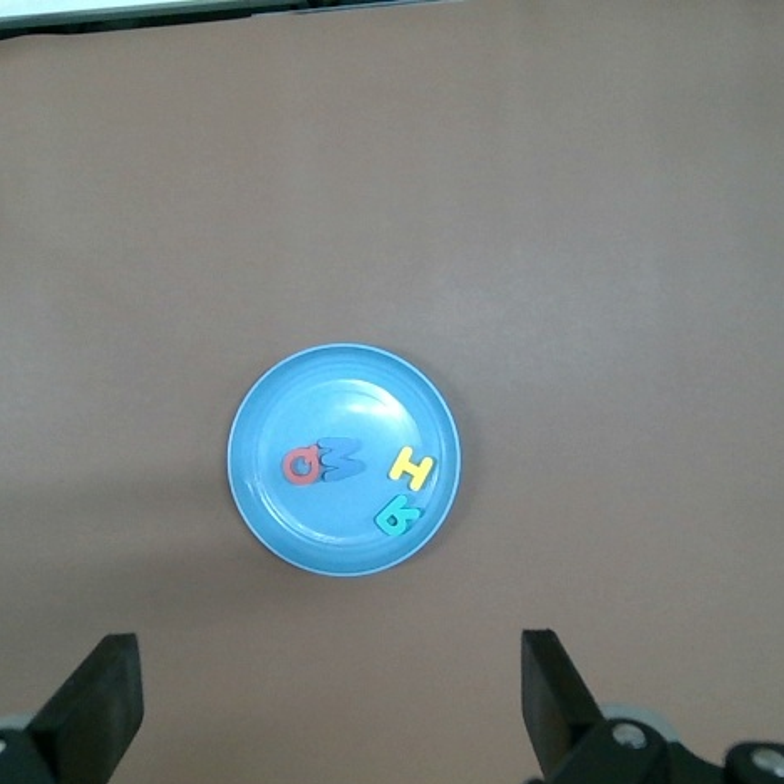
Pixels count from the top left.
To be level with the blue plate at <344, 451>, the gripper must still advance 40.0 cm.
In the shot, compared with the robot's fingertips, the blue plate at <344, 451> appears higher.
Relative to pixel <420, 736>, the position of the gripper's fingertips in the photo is higher.
